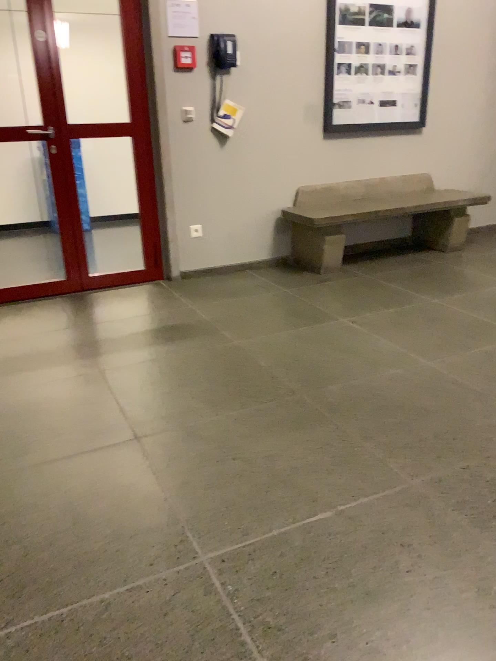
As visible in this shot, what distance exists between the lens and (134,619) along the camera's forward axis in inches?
51.6

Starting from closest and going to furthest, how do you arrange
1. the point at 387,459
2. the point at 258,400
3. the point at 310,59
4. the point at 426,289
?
the point at 387,459 < the point at 258,400 < the point at 426,289 < the point at 310,59

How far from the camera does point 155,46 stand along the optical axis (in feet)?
11.6

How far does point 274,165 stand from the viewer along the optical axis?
13.7 feet

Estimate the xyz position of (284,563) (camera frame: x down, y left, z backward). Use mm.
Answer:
(639, -99, -1462)

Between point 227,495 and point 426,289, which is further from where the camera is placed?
point 426,289

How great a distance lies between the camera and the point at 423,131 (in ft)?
15.3

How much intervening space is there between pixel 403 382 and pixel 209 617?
1.46m

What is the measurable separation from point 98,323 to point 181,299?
0.61 metres

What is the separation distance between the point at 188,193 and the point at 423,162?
2.18m

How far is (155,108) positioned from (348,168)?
5.48ft

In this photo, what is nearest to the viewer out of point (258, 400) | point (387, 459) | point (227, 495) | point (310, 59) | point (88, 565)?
point (88, 565)

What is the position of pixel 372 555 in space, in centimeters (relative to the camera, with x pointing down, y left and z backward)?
(63, -34, -148)

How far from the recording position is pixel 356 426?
212 centimetres

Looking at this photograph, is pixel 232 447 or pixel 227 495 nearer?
pixel 227 495

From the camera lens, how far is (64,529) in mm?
1606

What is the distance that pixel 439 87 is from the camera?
462cm

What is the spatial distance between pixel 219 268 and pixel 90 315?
46.4 inches

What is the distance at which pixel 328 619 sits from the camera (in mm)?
1296

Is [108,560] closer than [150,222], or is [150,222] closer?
[108,560]

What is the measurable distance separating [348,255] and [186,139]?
1.64m

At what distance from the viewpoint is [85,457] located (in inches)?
76.9

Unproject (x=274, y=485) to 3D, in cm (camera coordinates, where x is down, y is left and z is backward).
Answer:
(53, -9, -178)
